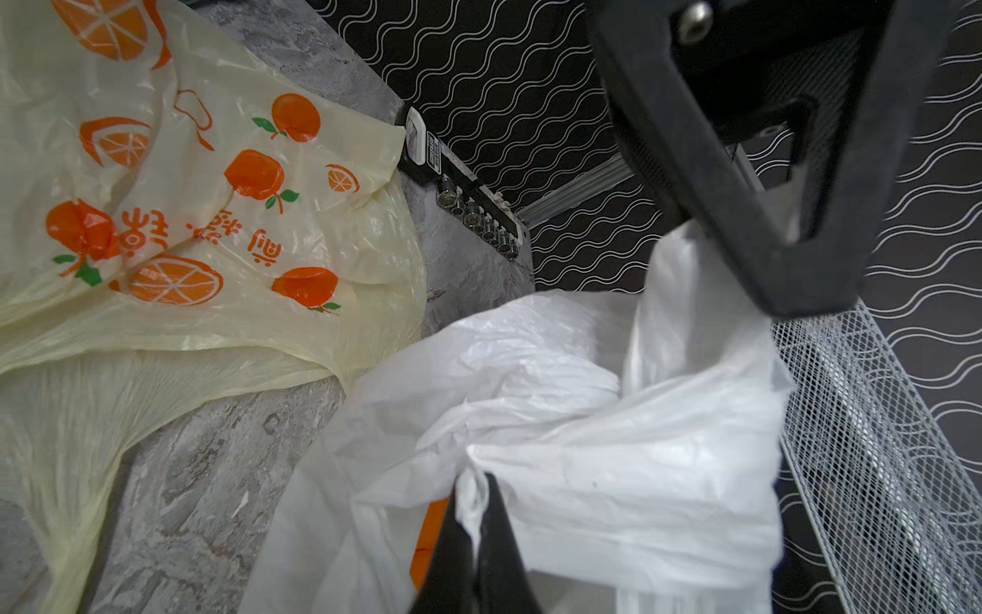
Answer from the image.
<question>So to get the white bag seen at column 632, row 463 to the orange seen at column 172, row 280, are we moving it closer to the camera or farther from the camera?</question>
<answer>farther</answer>
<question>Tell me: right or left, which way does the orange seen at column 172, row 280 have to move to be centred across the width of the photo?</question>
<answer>right</answer>
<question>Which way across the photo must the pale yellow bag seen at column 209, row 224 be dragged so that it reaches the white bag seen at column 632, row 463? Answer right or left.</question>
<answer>right</answer>
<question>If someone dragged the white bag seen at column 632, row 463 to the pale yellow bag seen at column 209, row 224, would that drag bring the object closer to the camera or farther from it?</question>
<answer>farther</answer>
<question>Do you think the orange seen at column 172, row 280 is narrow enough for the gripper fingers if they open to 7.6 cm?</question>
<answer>yes</answer>
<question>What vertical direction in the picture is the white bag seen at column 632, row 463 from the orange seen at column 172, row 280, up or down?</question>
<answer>down</answer>
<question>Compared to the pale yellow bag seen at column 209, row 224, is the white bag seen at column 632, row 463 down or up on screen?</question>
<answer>down</answer>
